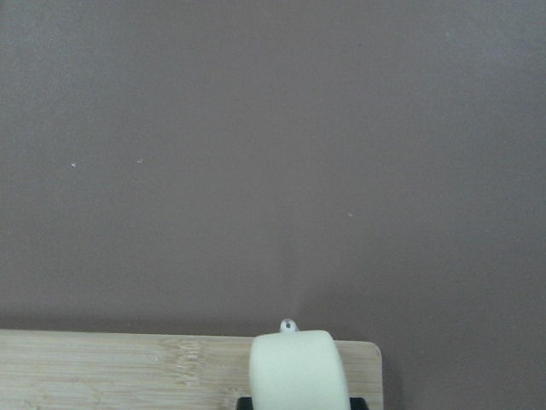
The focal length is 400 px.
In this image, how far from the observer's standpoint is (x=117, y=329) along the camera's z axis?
0.196 m

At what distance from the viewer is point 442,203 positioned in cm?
20.4

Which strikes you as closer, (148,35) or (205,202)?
(205,202)

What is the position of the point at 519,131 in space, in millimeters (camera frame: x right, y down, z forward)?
(131, -40, 210)

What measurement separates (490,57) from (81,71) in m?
0.231

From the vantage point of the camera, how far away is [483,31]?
0.224 meters

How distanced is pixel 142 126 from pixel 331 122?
0.341 ft

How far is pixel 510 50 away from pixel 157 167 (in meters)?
0.206

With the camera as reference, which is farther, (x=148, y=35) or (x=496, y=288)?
(x=148, y=35)

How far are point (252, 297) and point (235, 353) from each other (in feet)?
0.100

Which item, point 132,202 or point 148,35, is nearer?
point 132,202

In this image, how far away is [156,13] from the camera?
0.234 metres

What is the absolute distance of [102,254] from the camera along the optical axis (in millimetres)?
204

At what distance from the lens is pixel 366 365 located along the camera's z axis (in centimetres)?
17.2

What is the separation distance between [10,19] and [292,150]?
0.189m

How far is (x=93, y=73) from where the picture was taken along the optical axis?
22.7 cm

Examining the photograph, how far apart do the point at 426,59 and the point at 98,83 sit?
18.5 cm

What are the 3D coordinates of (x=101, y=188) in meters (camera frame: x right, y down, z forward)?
(-0.092, -0.010, 0.212)

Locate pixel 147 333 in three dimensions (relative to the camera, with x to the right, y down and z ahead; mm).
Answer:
(-62, 62, 195)

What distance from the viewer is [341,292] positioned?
19.6 cm

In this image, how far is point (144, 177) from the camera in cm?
21.2
